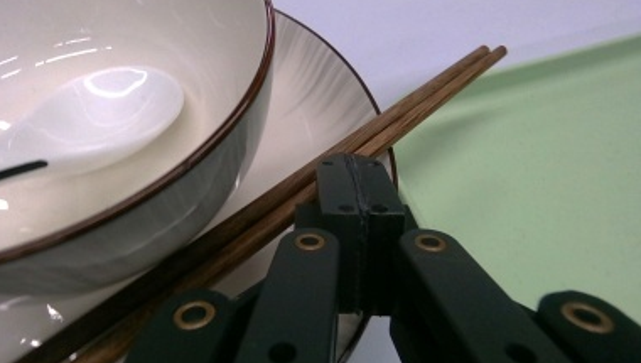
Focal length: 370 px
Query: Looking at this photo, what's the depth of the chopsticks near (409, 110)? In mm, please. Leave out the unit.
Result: 127
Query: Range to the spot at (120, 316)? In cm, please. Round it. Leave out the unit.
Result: 8
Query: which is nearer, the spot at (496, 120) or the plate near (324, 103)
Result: plate near (324, 103)
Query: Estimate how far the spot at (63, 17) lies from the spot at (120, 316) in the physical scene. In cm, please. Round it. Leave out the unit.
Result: 11
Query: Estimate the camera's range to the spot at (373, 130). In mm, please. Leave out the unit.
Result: 117
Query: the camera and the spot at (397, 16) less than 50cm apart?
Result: Yep.
